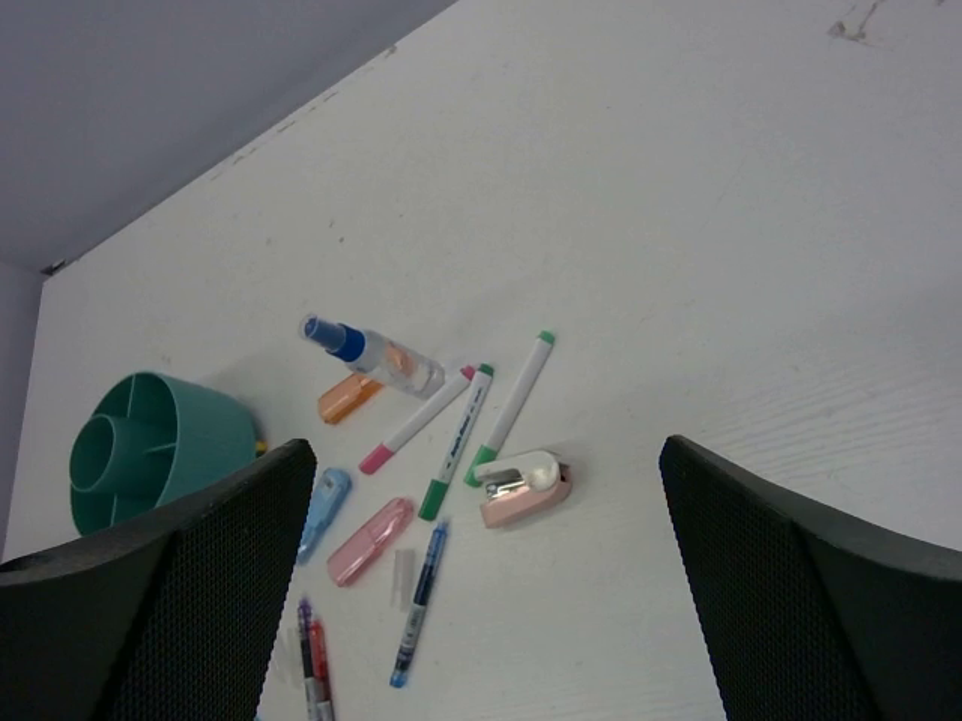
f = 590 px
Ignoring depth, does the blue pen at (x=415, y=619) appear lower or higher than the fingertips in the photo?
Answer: lower
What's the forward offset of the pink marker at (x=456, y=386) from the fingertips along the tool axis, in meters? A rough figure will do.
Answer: 0.20 meters
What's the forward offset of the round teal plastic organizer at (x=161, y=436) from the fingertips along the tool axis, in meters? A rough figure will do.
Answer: 0.19 meters
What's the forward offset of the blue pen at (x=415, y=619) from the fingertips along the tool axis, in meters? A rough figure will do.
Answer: 0.05 meters
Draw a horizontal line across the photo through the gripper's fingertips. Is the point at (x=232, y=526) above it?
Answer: no
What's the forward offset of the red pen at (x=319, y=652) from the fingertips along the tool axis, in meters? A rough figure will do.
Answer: 0.04 meters
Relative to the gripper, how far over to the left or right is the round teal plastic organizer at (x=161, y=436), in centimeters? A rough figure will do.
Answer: left: 28 centimeters
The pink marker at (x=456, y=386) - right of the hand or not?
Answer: no
